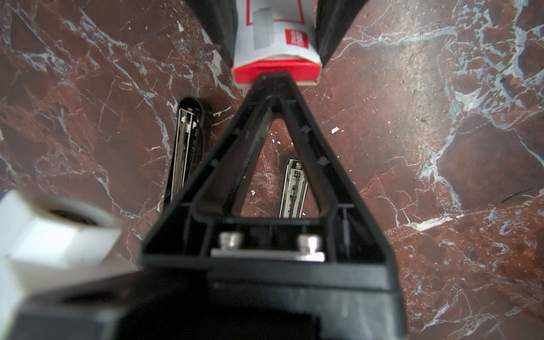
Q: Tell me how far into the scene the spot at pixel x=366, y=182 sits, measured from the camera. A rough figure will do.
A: 0.20 meters.
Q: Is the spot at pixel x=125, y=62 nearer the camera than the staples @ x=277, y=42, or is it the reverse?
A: The staples @ x=277, y=42.
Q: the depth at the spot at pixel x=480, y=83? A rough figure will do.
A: 0.16 meters.
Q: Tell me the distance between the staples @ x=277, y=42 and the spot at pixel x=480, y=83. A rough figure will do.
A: 0.19 meters.
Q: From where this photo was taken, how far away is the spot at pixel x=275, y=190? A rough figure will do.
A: 0.22 meters.
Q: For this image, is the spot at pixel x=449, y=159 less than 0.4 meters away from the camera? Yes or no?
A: Yes.
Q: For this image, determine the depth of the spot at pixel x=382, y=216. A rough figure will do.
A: 0.21 meters.
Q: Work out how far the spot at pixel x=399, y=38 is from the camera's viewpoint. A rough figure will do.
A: 0.16 meters.
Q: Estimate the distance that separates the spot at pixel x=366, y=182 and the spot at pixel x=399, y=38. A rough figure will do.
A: 0.12 meters.
